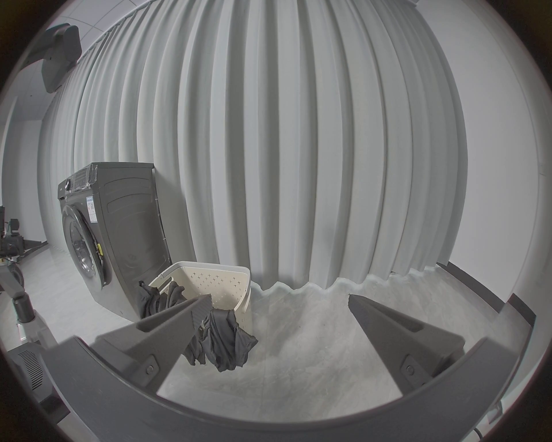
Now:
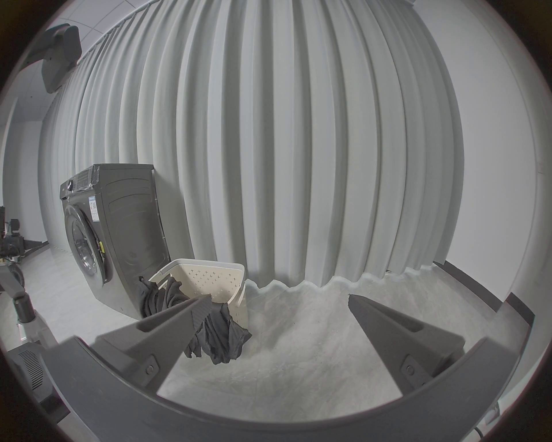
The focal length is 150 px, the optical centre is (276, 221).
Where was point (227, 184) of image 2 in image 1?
[231, 184]
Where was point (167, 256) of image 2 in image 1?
[168, 258]
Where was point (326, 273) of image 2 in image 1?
[331, 275]
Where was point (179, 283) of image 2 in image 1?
[182, 288]
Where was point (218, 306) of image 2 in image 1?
[225, 313]
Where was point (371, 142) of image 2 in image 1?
[378, 142]
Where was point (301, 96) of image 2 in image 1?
[307, 94]
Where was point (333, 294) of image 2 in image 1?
[337, 296]
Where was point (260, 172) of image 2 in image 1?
[265, 172]
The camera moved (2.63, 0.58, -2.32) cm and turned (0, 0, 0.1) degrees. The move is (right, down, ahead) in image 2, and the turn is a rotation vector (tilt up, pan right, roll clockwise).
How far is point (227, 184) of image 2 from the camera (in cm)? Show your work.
In image 1: (231, 184)
Lens distortion: small
Without the rotation = (231, 184) rotated by (0, 0, -0.1) degrees = (231, 184)
Disparity in x = 231 - 227 = 4 px, too small to triangulate
Depth ~ 75.9 cm
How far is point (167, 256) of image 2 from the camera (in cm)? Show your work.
In image 1: (168, 258)
Lens distortion: too large to triangulate
Depth ~ 85.9 cm
